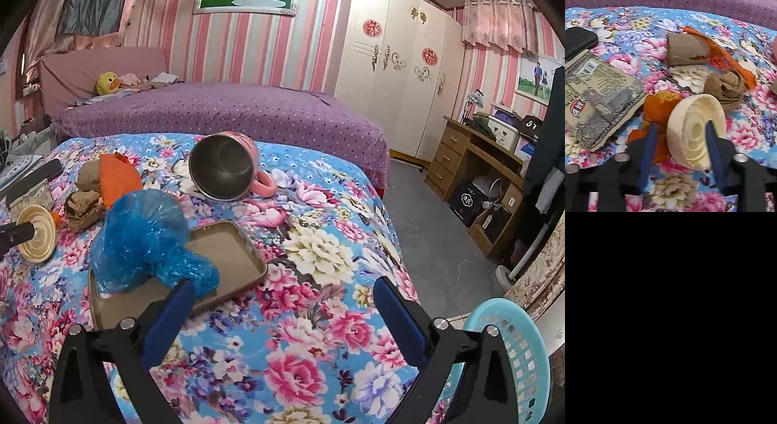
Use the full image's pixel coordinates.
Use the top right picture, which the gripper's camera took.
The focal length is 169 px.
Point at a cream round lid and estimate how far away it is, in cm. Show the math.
Location: (694, 129)
Opposite edges: (679, 163), (711, 95)
Size in pixels = √((711 - 679)² + (163 - 95)²) = 75 px
Physical size ≈ 5.8 cm
Depth = focal length × physical size / size in pixels = 169 × 5.8 / 75 = 13.1 cm
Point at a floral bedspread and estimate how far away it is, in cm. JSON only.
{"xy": [681, 198], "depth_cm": 11.1}
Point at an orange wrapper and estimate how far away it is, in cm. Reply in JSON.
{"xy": [724, 58], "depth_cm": 21.1}
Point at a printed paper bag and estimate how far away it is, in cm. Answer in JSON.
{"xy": [590, 100], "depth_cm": 15.5}
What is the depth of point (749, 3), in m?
0.828
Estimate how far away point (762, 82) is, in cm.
23.2
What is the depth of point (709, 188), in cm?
11.9
